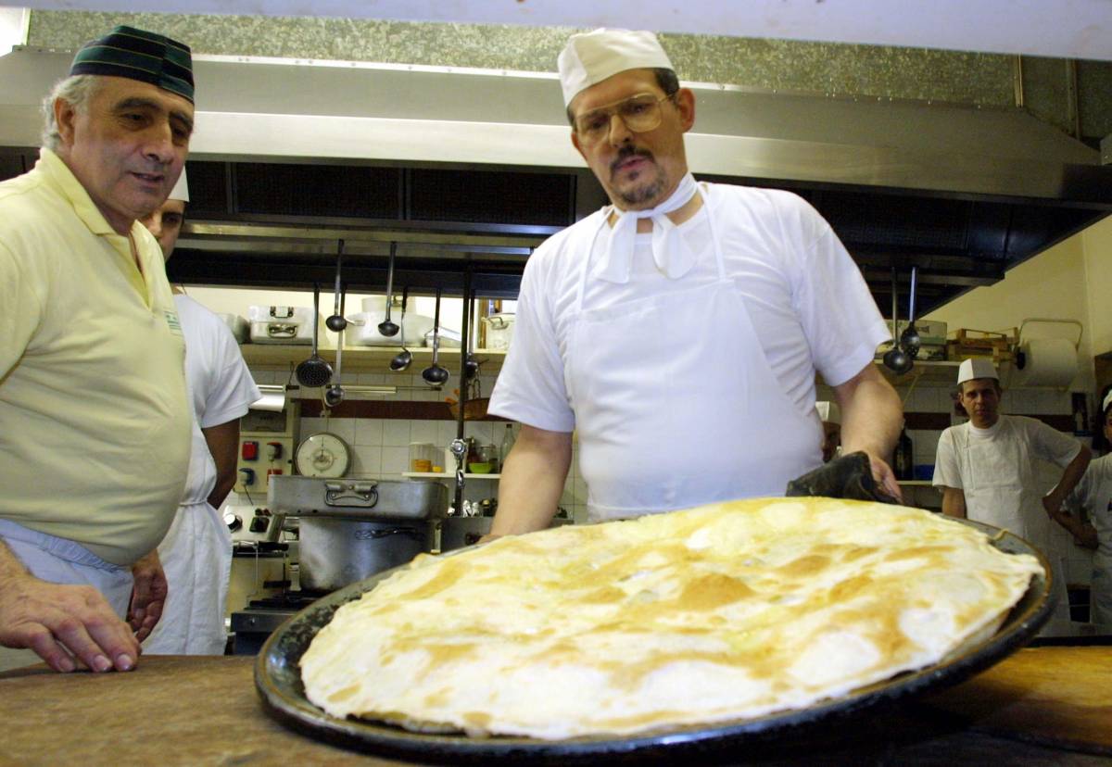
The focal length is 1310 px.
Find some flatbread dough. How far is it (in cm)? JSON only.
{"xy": [663, 621], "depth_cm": 126.3}
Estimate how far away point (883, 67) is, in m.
3.15
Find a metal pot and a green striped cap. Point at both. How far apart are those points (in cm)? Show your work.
Metal pot: at (356, 548), depth ~ 305.4 cm
Green striped cap: at (139, 59), depth ~ 191.7 cm
Offset in the image plane ~ 87.1 cm
Depth offset = 305.4 - 191.7 = 113.7 cm
Straight-line distance = sqrt(offset in the image plane**2 + depth offset**2) = sqrt(87.1**2 + 113.7**2) = 143.2 cm
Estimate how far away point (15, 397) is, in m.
1.68
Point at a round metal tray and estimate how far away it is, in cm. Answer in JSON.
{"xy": [616, 748], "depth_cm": 110.5}
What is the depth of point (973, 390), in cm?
471.2
